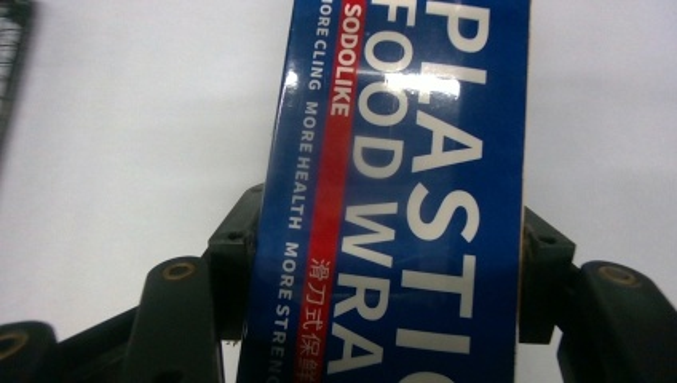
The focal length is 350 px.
Out of pixel <406, 67> and pixel <604, 160>, which one is the farther away?
A) pixel <406, 67> B) pixel <604, 160>
B) pixel <604, 160>
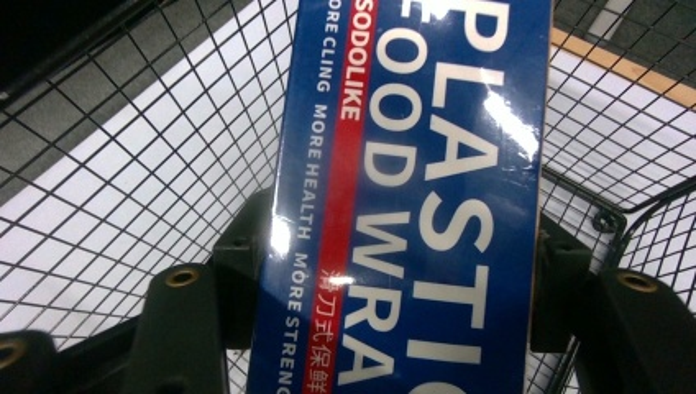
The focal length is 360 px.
Out of pixel <325, 261> and pixel <255, 178>, which one is the farther away?
A) pixel <255, 178> B) pixel <325, 261>
A) pixel <255, 178>
